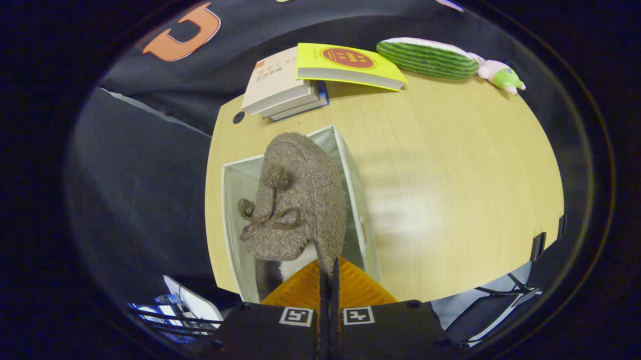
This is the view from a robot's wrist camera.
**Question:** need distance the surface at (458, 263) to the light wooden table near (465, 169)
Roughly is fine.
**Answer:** Estimated: 209 mm.

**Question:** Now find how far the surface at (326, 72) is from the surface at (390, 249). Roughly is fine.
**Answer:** That's roughly 430 mm.

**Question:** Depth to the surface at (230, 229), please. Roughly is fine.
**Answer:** The surface at (230, 229) sits about 231 mm away.

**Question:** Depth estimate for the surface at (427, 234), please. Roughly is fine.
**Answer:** It's roughly 268 mm from the lens.

